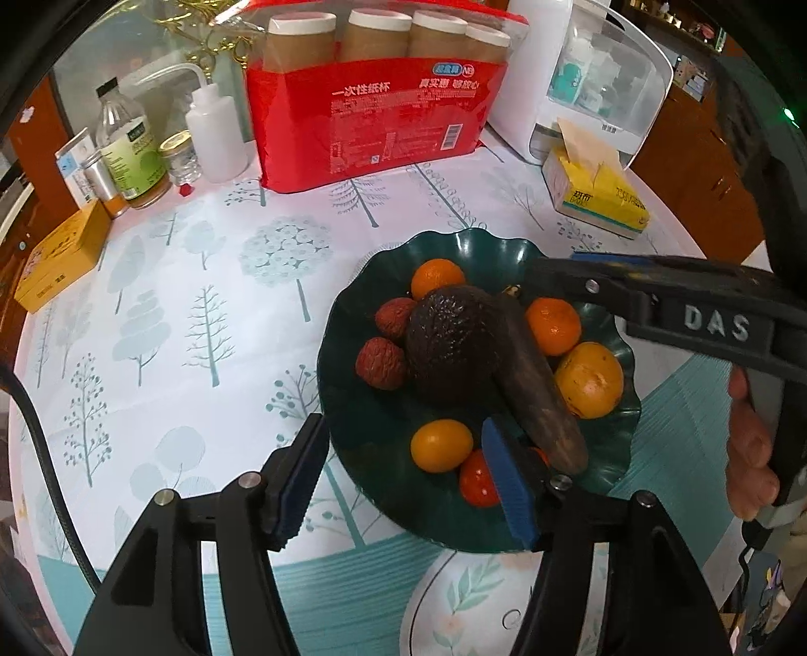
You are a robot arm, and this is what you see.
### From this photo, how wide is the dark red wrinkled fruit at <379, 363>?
Maybe 3.1cm.

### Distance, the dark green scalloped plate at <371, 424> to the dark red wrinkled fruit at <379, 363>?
roughly 3.8cm

